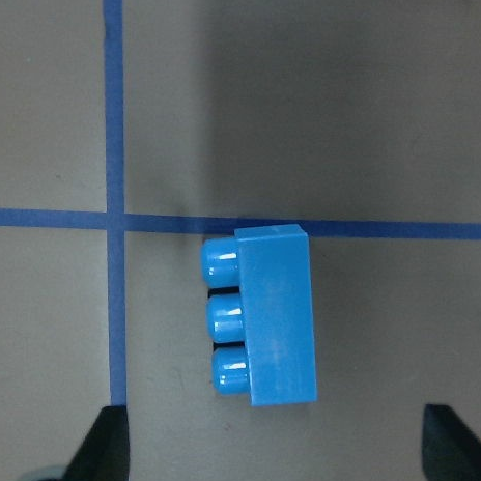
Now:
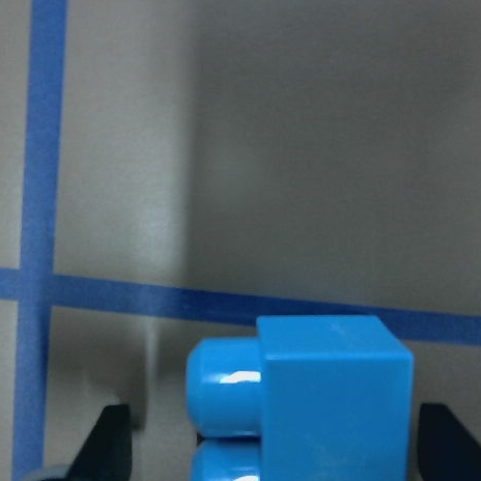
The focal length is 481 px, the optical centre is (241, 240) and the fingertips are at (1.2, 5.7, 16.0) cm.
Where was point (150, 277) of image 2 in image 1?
[178, 211]
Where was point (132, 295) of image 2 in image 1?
[169, 222]
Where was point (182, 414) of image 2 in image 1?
[201, 282]
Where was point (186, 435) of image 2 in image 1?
[202, 293]
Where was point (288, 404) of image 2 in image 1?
[250, 265]
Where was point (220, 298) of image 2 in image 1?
[217, 221]
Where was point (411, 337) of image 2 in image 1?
[318, 235]
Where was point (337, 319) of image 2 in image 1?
[276, 226]
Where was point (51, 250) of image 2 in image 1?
[123, 201]
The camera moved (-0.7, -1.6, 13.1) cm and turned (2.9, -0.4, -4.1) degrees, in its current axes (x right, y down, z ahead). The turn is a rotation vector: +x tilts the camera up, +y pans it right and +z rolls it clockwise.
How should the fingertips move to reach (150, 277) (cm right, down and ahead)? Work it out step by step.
Match in image 1: (178, 211)
Lens distortion: small
Corrected for the turn = (178, 211) rotated by (-2.9, 0.4, 4.1) degrees = (183, 231)
Disparity in y = 231 − 277 = -46 px
Pixels from centre = 231 − 240 = -9 px
Depth = (focal length × move down − pixels from centre × move ahead) ÷ disparity = (481 × (-1.6) − (-9) × 13.1) ÷ (-46) = (-769.6 − (-117.9)) ÷ (-46) = -651.7 ÷ (-46) = 14.2 cm
Right of the camera = (x − centre x) × depth ÷ focal length = (150 − 241) × 14.2 ÷ 481 = -2.7 cm
Down from the camera = (y − centre y) × depth ÷ focal length = (277 − 240) × 14.2 ÷ 481 = 1.1 cm
From the fingertips = (right, down, depth) − fingertips = (-2.7, 1.1, 14.2) − (1.2, 5.7, 16.0) = (-3.9, -4.6, -1.8) cm
Is that point where the fingertips would close? no
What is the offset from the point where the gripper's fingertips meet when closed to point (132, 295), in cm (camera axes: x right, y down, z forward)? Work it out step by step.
Match in image 1: (169, 222)
Lens distortion: small
Corrected for the turn = (169, 222) rotated by (-2.9, 0.4, 4.1) degrees = (173, 241)
Disparity in y = 241 − 295 = -54 px
Pixels from centre = 241 − 240 = 1 px
Depth = (focal length × move down − pixels from centre × move ahead) ÷ disparity = (481 × (-1.6) − 1 × 13.1) ÷ (-54) = (-769.6 − 13.1) ÷ (-54) = -782.7 ÷ (-54) = 14.5 cm
Right of the camera = (x − centre x) × depth ÷ focal length = (132 − 241) × 14.5 ÷ 481 = -3.3 cm
Down from the camera = (y − centre y) × depth ÷ focal length = (295 − 240) × 14.5 ÷ 481 = 1.7 cm
From the fingertips = (right, down, depth) − fingertips = (-3.3, 1.7, 14.5) − (1.2, 5.7, 16.0) = (-4.5, -4.0, -1.5) cm
Is that point where the fingertips would close? no
